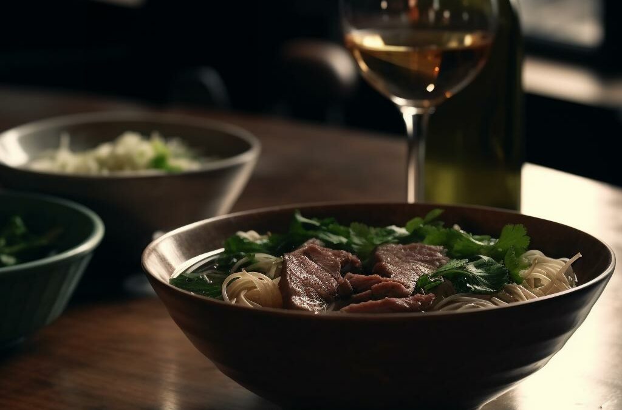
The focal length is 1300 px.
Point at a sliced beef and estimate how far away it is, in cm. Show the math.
Position in the image: (393, 304)
Edge pixels: (341, 310), (433, 300)
Apparent span = sqrt((433 - 341)^2 + (310 - 300)^2) = 93 px
Real span: about 4.1 cm
Distance from the camera = focal length * real span / apparent span = 1300 * 4.1 / 93 = 57.3 cm
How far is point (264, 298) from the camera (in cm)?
62.4
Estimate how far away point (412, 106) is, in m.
0.820
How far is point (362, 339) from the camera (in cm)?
53.3
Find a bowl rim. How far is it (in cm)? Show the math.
Position in the image: (364, 316)
Edge pixels: (140, 260), (611, 272)
Apparent span = sqrt((611 - 140)^2 + (272 - 260)^2) = 471 px
Real span: about 19.4 cm
Distance from the camera = focal length * real span / apparent span = 1300 * 19.4 / 471 = 53.5 cm
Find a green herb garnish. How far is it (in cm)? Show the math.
Position in the image: (468, 276)
Edge pixels: (417, 281), (507, 274)
Apparent span = sqrt((507 - 417)^2 + (281 - 274)^2) = 90 px
Real span: about 4.2 cm
Distance from the camera = focal length * real span / apparent span = 1300 * 4.2 / 90 = 60.7 cm
